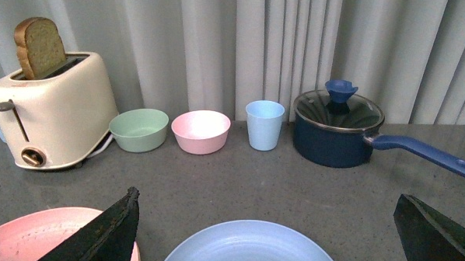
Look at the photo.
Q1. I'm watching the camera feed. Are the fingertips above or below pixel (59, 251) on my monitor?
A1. above

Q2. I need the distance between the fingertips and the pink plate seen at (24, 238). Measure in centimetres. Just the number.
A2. 43.5

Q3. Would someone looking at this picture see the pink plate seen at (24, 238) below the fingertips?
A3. yes

